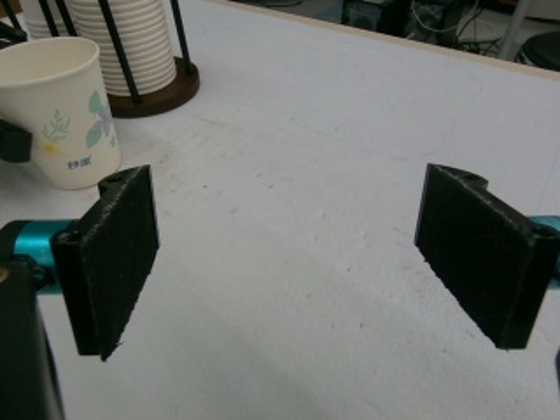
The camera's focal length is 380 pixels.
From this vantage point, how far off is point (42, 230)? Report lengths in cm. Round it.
8

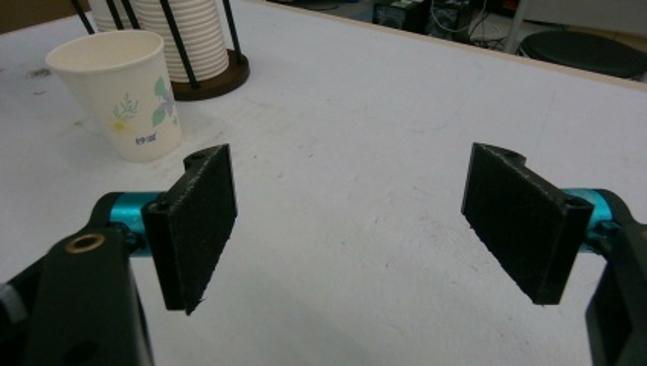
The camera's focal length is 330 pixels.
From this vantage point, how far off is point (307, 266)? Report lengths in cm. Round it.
19

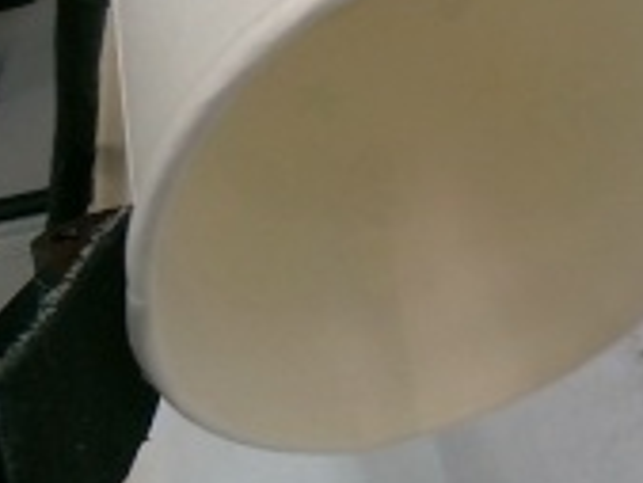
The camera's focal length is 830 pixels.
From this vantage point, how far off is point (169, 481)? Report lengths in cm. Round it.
22

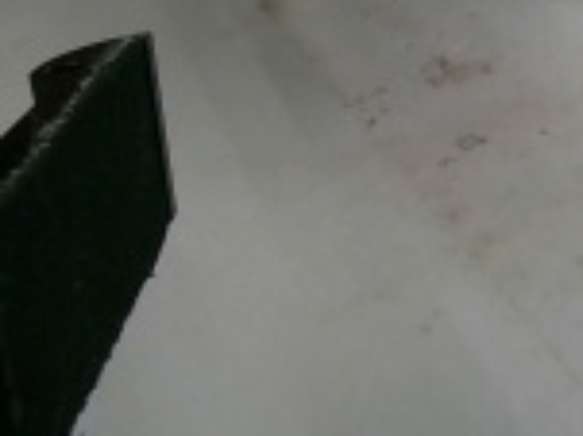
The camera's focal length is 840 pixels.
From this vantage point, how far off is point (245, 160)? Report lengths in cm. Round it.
25

